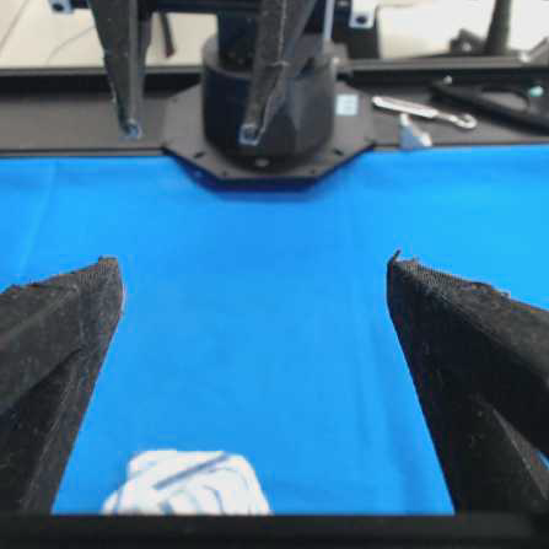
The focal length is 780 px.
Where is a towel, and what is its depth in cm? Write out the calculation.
Pixel: (188, 498)
Opposite edges: (122, 482), (260, 482)
Apparent span = 260 - 122 = 138 px
Real span ≈ 7.5 cm
Depth = focal length * real span / apparent span = 780 * 7.5 / 138 = 42.4 cm
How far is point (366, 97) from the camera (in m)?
0.805
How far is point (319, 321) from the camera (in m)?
0.566
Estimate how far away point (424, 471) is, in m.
0.466
